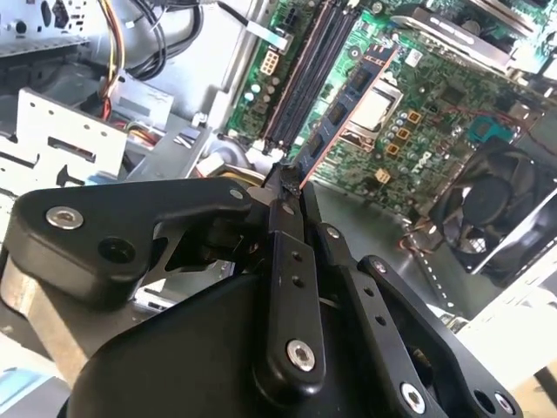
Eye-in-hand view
**Question:** distance camera the spot at (374, 349)
(in mm) Digits only.
**Answer:** 72

**Question:** depth from camera for the spot at (249, 276)
(in mm) Digits only.
**Answer:** 88

**Question:** Of the two, the spot at (91, 177) and the spot at (477, 134), which is closest to the camera?
**Answer:** spot at (91, 177)

**Question:** Next: the spot at (355, 131) or the spot at (353, 390), which is closer to the camera?
**Answer:** spot at (353, 390)

